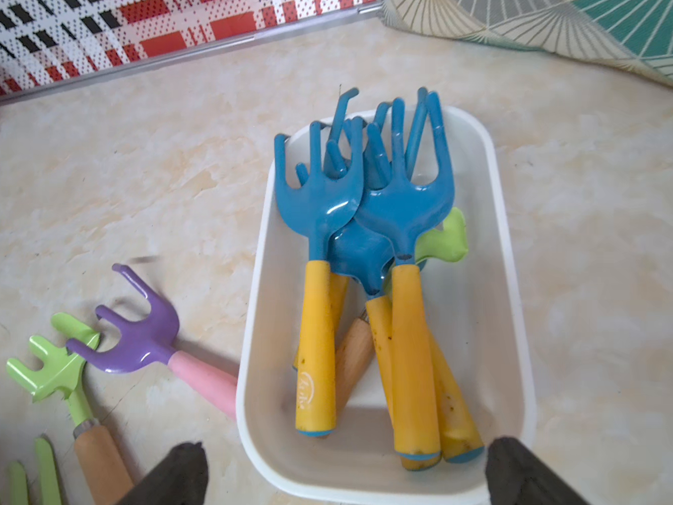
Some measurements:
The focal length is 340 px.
**Question:** After a quarter turn clockwise of the image, which of the yellow handle at (317,356) or the pale wooden handle at (99,457) lies closer to the right edge?
**Answer:** The yellow handle.

**Question:** Reading the picture like a line of English text, which of the yellow handle at (317,356) or the pale wooden handle at (99,457) would you reach last?
**Answer:** The yellow handle.

